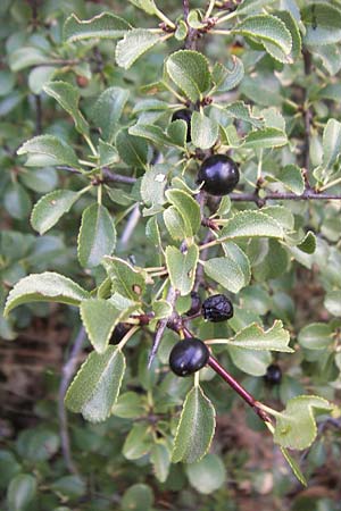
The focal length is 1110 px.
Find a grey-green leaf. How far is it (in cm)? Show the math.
Location: (44, 291)
Edge pixels: (9, 293), (86, 291)
Span in pixels = sqrt((86 - 9)^2 + (293 - 291)^2) = 77 px
Real span: about 1.3 cm
Distance from the camera = focal length * real span / span in pixels = 1110 * 1.3 / 77 = 18.7 cm
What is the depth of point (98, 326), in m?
0.18
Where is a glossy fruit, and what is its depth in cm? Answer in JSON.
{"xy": [218, 175], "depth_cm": 21.1}
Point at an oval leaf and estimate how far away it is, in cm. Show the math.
Location: (194, 428)
Edge pixels: (186, 462), (201, 390)
Span in pixels = sqrt((201 - 186)^2 + (462 - 390)^2) = 74 px
Real span: about 1.3 cm
Distance from the camera = focal length * real span / span in pixels = 1110 * 1.3 / 74 = 19.5 cm
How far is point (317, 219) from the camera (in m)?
0.28
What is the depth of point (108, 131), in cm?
24.6
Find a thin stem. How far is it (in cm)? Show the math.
Location: (61, 394)
Edge pixels: (69, 471), (82, 326)
Span in pixels = sqrt((82 - 69)^2 + (471 - 326)^2) = 146 px
Real span: about 4.0 cm
Distance from the camera = focal length * real span / span in pixels = 1110 * 4.0 / 146 = 30.4 cm
